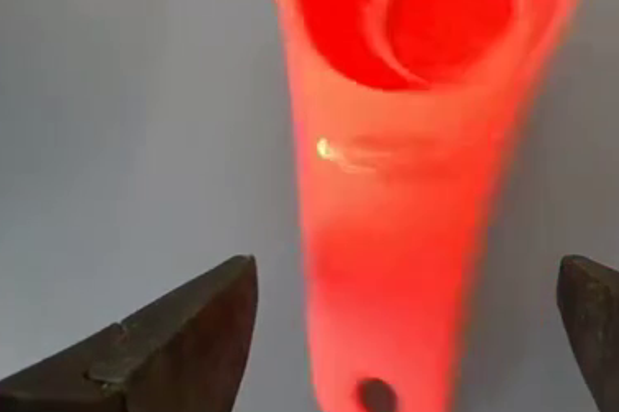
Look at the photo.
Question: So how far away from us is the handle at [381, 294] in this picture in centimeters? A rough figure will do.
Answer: about 11cm

